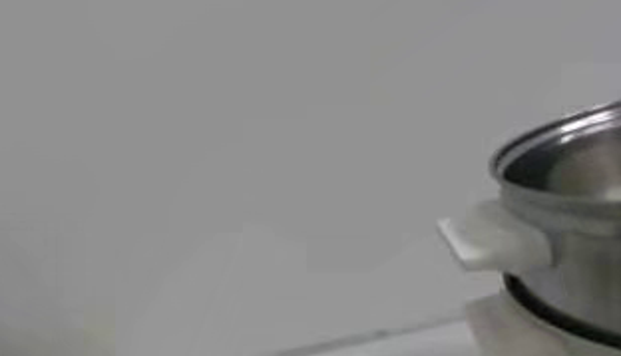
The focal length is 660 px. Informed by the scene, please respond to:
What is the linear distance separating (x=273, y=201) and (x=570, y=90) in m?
0.313

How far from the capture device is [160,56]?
0.630 metres

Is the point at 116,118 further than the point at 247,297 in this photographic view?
No

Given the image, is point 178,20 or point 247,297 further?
point 247,297

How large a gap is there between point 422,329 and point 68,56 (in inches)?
18.16

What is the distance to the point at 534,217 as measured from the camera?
0.342 metres

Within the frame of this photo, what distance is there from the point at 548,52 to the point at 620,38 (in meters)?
0.069

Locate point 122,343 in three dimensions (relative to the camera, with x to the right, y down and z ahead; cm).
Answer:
(-20.5, 17.9, 68.7)

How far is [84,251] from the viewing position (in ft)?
2.169

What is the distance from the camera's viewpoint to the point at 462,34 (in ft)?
2.153

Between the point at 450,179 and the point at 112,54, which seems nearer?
the point at 112,54

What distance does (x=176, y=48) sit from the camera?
63.0cm

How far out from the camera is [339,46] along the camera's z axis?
2.120 feet

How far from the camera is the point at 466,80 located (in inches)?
26.23

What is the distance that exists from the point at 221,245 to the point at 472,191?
26.4 cm

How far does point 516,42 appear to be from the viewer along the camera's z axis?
0.663 m

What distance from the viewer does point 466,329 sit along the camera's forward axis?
2.289 feet

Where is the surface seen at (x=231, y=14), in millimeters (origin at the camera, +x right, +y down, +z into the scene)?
(-77, -154, 630)

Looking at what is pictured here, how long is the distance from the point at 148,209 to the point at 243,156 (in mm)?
113

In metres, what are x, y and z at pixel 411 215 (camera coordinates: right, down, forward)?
(0.102, 0.040, 0.690)
